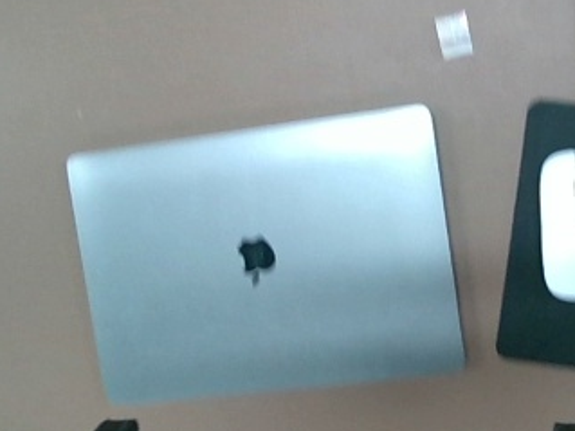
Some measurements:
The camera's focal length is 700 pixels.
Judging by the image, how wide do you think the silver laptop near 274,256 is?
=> 21.1 cm
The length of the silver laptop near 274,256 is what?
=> 30.0 cm
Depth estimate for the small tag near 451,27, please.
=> 53.7 cm
